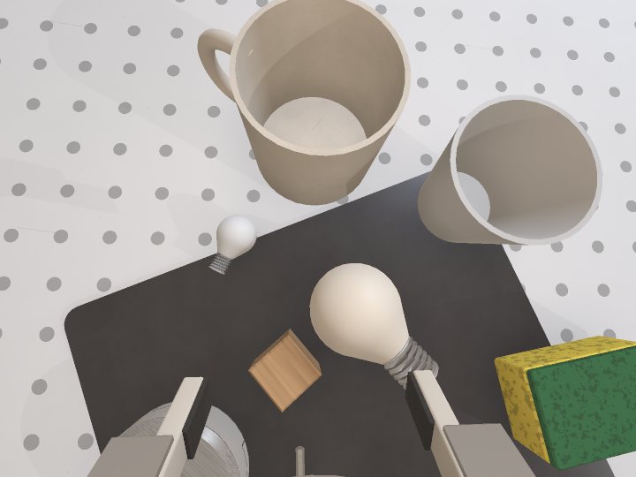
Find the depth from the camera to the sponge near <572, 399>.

18.4 centimetres

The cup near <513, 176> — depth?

21.3 centimetres

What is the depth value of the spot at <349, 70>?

20.6 centimetres

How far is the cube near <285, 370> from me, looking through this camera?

18.4 centimetres

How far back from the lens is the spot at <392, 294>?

17.8 centimetres

